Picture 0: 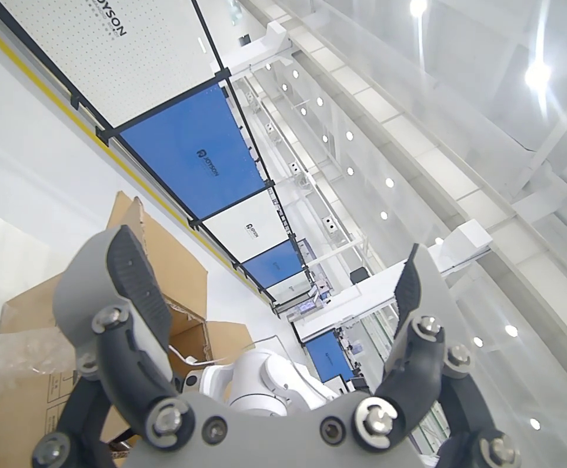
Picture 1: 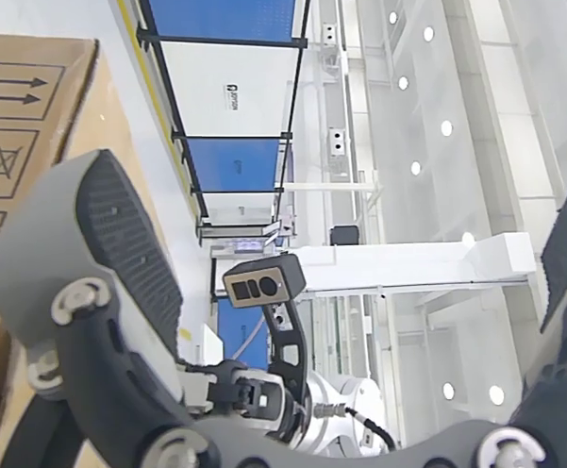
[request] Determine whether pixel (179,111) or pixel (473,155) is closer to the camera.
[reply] Of pixel (179,111) and pixel (473,155), the camera is closer to pixel (179,111).
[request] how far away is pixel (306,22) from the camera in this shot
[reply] Pixel (306,22) lies at roughly 2.9 meters from the camera.
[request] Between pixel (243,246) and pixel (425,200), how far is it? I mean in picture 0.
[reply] The distance from pixel (425,200) to pixel (243,246) is 6.2 meters.
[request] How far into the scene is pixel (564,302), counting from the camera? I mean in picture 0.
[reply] The estimated depth of pixel (564,302) from the camera is 5.9 meters.
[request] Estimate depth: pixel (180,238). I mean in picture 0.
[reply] Pixel (180,238) appears at a camera distance of 2.9 meters.
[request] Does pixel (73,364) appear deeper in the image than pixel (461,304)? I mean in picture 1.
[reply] no
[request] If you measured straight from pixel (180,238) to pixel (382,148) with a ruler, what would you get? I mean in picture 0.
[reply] A string stretched from pixel (180,238) to pixel (382,148) would measure 7.8 meters.
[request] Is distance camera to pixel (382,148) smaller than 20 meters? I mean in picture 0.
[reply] yes
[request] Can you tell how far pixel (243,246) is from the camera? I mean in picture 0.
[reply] The z-distance from the camera to pixel (243,246) is 4.2 meters.
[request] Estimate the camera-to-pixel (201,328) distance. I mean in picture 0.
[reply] Pixel (201,328) has a depth from the camera of 0.6 meters.
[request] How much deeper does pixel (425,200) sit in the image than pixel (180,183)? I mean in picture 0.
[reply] The front-to-back separation from pixel (180,183) back to pixel (425,200) is 5.3 meters.
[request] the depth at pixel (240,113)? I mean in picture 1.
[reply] Seen from the camera, pixel (240,113) lies at a depth of 4.0 meters.
